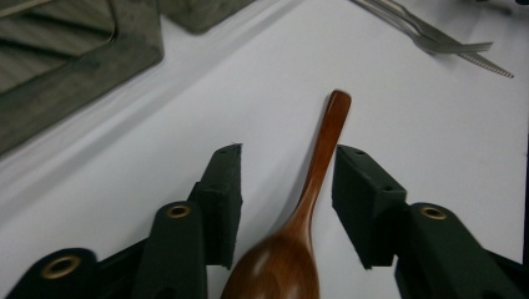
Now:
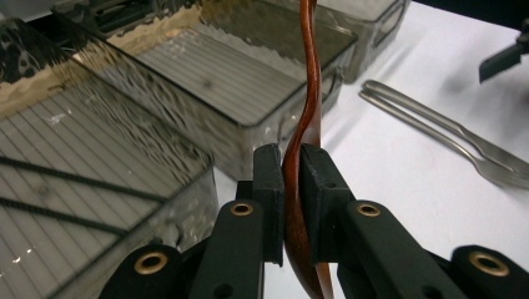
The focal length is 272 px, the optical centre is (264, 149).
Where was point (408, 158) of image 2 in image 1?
[354, 28]
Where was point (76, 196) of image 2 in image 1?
out of view
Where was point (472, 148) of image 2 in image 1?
[411, 26]
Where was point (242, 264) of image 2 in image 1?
on the gripper
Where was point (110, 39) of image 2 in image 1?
out of view
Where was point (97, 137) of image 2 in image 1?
out of view
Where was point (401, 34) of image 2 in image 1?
out of view
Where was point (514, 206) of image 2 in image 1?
[441, 68]
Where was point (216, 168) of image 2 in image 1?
[160, 18]
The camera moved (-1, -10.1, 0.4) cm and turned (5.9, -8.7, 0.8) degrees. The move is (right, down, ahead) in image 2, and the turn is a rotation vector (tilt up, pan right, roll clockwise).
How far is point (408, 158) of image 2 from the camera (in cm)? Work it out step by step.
Match in image 1: (354, 28)
Lens distortion: small
Corrected for the turn = (354, 28) rotated by (-5.9, 8.7, -0.8) degrees = (396, 52)
Disparity in y = 52 - 158 = -106 px
Pixels from centre = 52 - 149 = -97 px
Depth = (focal length * move down - pixels from centre * move ahead) / disparity = (272 * (-10.1) - (-97) * 0.4) / (-106) = (-2747.2 - (-38.8)) / (-106) = -2708.4 / (-106) = 25.6 cm
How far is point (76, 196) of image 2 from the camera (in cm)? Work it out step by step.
Match in image 1: out of view, so can't triangulate
Estimated depth: about 21.7 cm
